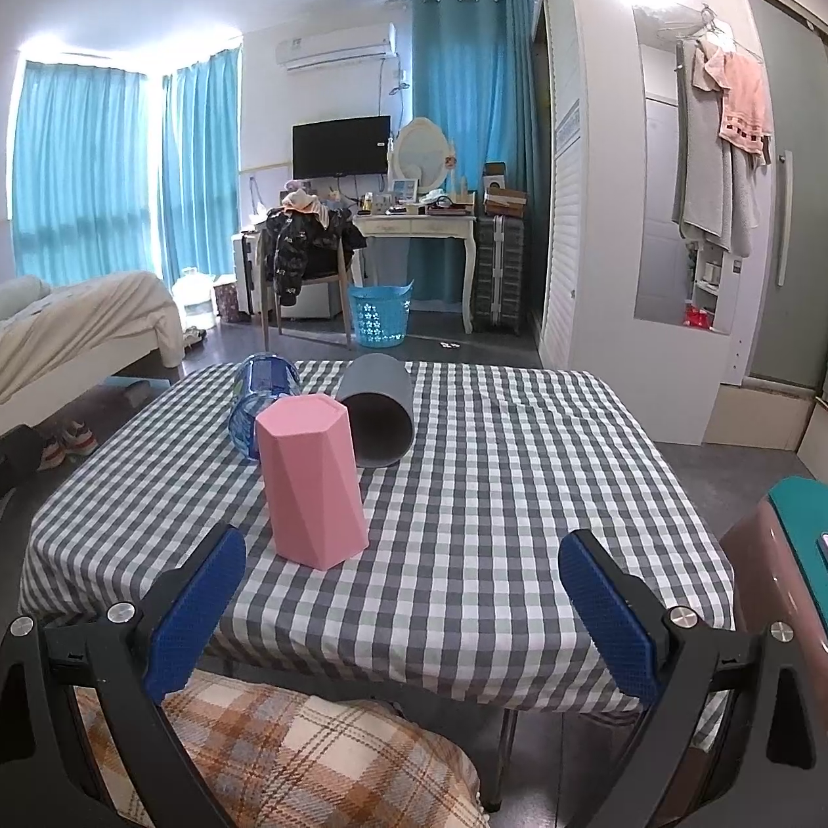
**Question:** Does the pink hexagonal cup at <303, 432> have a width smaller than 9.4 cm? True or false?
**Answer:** true

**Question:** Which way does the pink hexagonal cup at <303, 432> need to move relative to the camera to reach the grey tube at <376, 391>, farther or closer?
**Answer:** farther

